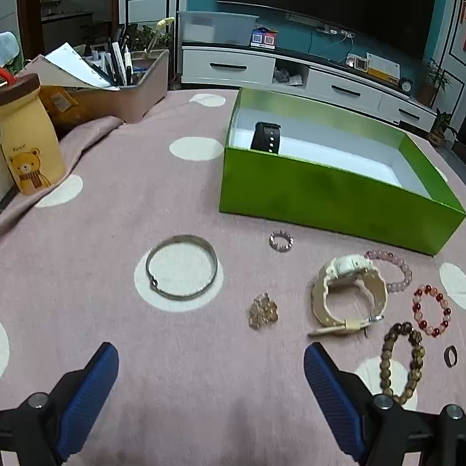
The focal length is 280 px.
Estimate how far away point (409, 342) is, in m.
0.194
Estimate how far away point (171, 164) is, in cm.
32.0
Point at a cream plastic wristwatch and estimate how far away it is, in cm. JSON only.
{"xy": [341, 272], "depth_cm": 19.2}
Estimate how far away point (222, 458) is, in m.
0.143
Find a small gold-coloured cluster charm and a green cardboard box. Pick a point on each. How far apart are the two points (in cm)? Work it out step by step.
Small gold-coloured cluster charm: at (263, 311), depth ≈ 20.5 cm
Green cardboard box: at (346, 171), depth ≈ 20.7 cm
Offset across the image ≈ 13.9 cm
Depth offset = 20.7 - 20.5 = 0.2 cm
Straight-line distance = √(offset across the image² + depth offset²) = √(13.9² + 0.2²) = 13.9 cm
